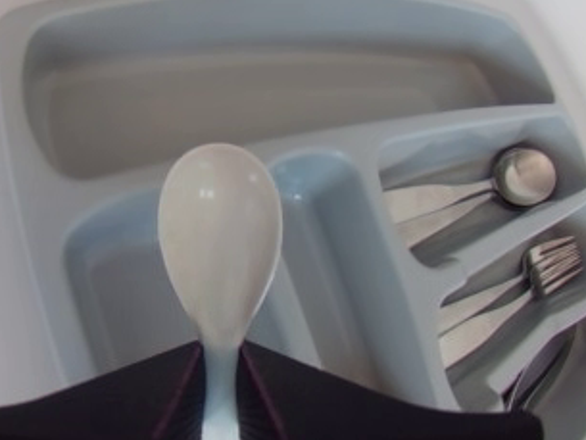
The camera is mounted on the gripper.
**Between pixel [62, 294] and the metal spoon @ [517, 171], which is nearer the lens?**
Looks like pixel [62, 294].

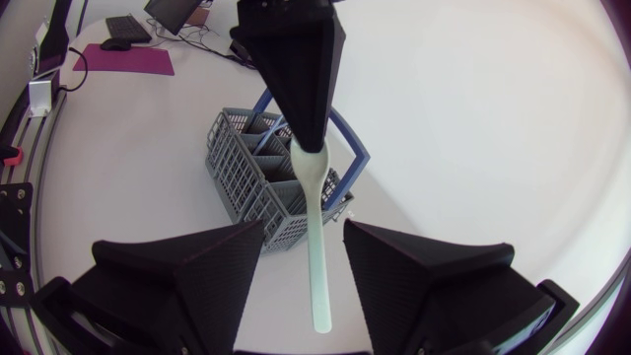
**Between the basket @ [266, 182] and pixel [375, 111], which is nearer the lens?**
Looks like the basket @ [266, 182].

